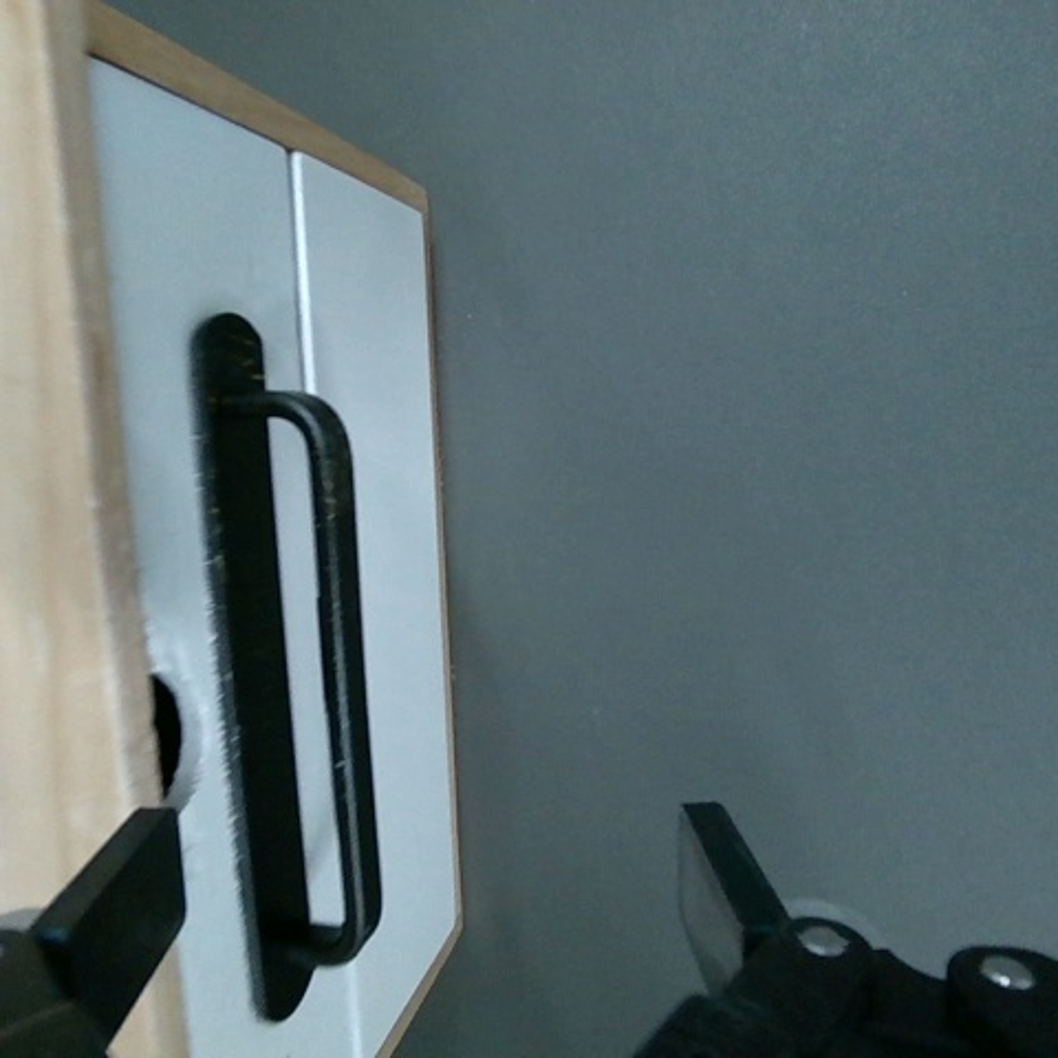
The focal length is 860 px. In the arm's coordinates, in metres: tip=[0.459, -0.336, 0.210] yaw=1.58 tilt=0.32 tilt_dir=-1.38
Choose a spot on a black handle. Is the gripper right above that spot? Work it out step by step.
Black handle: pixel (344, 662)
Going straight down, the gripper lands at: (620, 609)
Error right in the picture ≈ -0.049 m
Error up in the picture ≈ 0.019 m, ignoring height (the point only appears below the landing spot because of the viewpoint)
Picture right, in the arm's axes = (cos(yaw), sin(yaw)) = (cos(1.58), sin(1.58)) = (-0.009, 1.000)
Picture up, in the arm's axes = (-sin(yaw), cos(yaw)) = (-1.000, -0.009)
Move = error right * picture right + error up * picture up = -0.049 * (-0.009, 1.000) + 0.019 * (-1.000, -0.009) = (-0.019, -0.049) m
Goal = tip + move = (0.459, -0.336) + (-0.019, -0.049) = (0.440, -0.385) m
Length of the move = sqrt((-0.019)^2 + (-0.049)^2) = 0.053 m
Lined up (within 0.02 m)? 0.053 >= 0.02, so no
